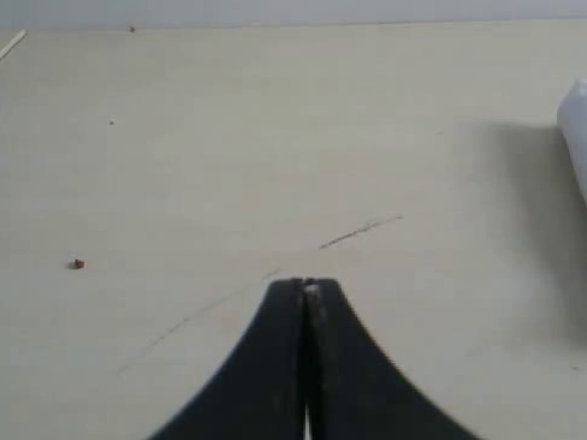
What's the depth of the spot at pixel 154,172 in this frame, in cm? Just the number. 44.7
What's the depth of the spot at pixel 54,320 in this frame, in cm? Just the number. 34.5
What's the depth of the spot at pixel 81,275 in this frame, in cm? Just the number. 37.0
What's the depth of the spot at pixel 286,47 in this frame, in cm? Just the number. 60.4
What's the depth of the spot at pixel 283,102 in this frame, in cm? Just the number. 51.8
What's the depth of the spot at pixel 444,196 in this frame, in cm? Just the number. 40.7
